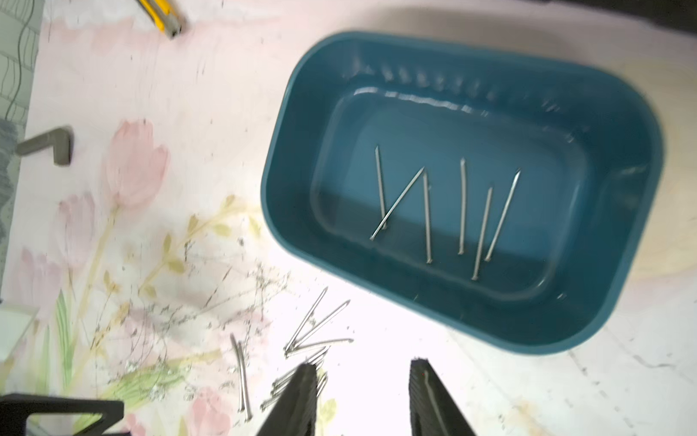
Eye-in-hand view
1. Depth reading at the surface at (624, 170)?
0.169 m
2. Estimate depth: the surface at (109, 247).
0.397 m
3. What's the distance to the surface at (225, 232) from the camera position?
0.331 m
4. Of the two, the surface at (57, 130) and the surface at (203, 152), which is closest to the camera?
the surface at (203, 152)
5. What distance is the surface at (123, 157) from the camera at?
0.391 m
6. Depth reading at the surface at (201, 141)?
0.346 m
7. Measure how far the surface at (57, 130) and the surface at (201, 141) are from each other.
0.257 m
8. How far would I have to move to get from the surface at (123, 157) to the surface at (109, 247) in a straight line?
0.113 m
